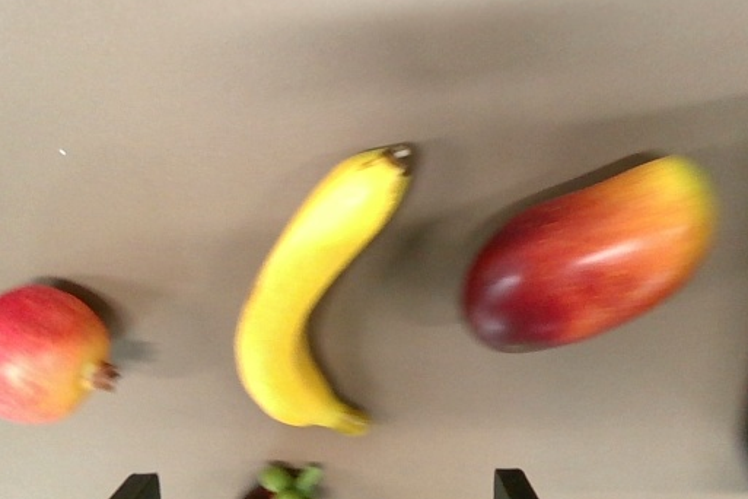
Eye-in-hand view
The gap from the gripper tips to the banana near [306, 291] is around 132 mm.
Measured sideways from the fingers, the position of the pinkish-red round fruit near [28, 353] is 171 mm to the left.
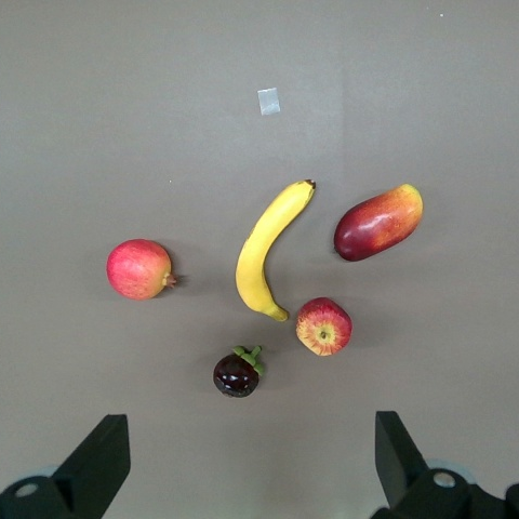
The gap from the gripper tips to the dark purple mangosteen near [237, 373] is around 395 mm.
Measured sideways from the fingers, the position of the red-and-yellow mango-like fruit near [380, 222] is 126 mm to the right.
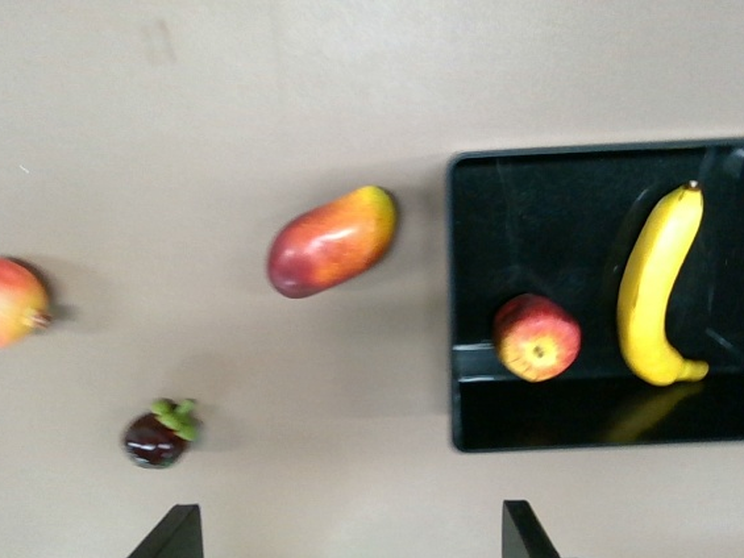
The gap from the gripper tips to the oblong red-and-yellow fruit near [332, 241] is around 268 mm.
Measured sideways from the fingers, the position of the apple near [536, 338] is 134 mm to the right.
